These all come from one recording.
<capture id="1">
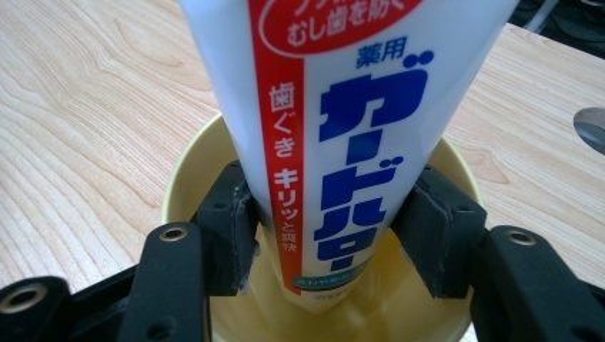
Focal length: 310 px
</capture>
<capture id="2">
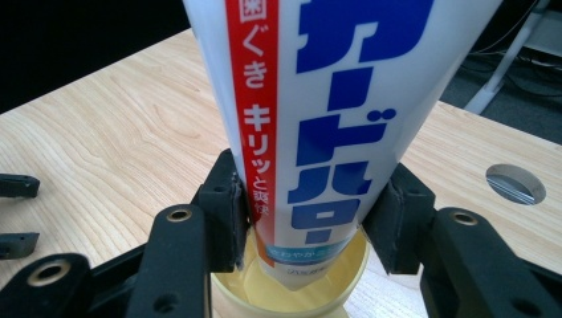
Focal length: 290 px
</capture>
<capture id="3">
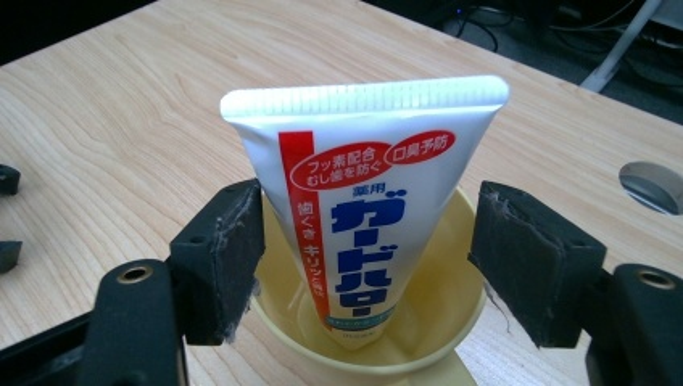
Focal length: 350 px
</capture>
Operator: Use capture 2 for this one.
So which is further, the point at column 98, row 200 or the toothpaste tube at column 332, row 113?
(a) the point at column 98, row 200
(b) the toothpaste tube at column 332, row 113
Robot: (a)
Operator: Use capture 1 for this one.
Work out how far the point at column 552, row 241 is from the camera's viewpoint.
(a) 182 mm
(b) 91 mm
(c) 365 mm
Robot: (a)
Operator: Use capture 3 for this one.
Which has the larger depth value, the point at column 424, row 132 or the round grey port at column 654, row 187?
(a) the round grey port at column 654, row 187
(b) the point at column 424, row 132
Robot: (a)
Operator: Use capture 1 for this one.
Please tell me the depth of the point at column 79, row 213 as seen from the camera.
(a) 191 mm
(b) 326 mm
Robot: (a)
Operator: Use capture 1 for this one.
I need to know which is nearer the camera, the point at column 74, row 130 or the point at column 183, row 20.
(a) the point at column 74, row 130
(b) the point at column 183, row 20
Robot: (a)
